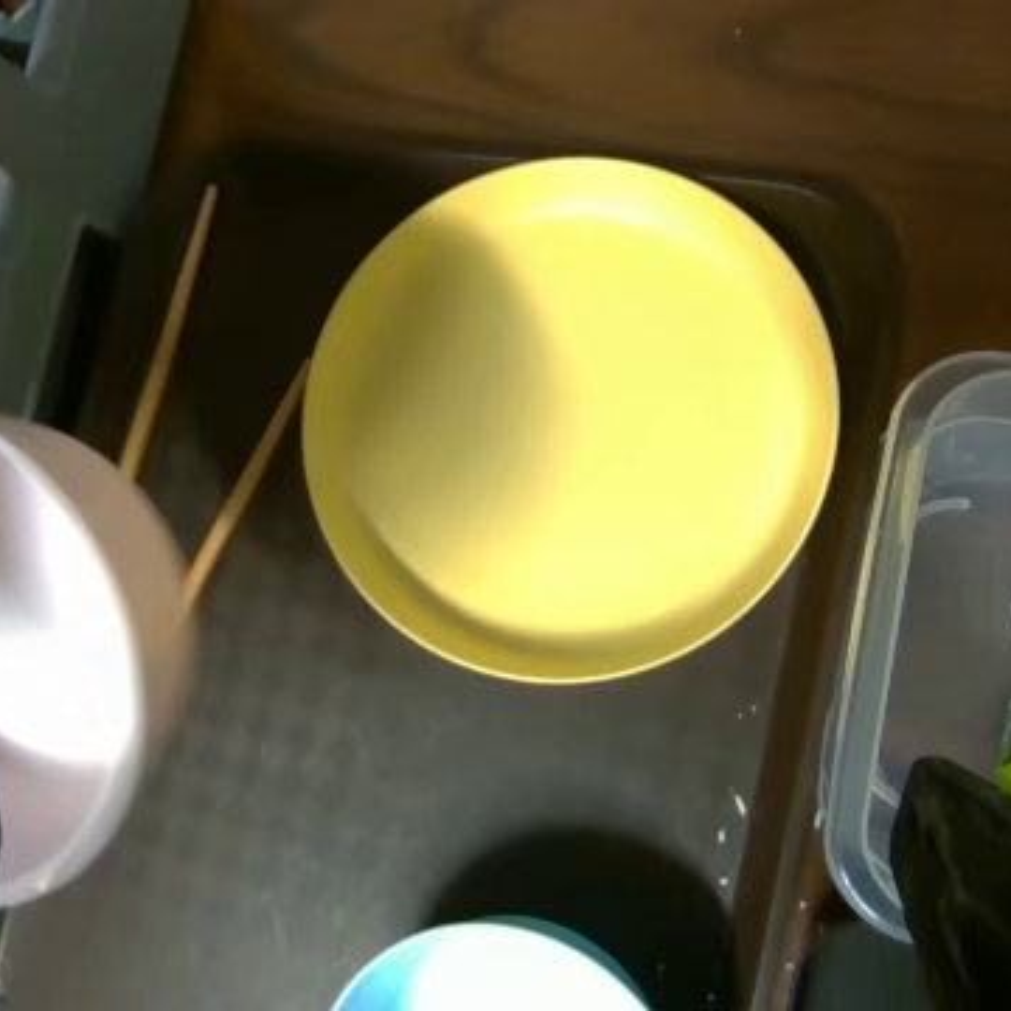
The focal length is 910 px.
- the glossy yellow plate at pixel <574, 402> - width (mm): 189
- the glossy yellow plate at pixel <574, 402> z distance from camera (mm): 335
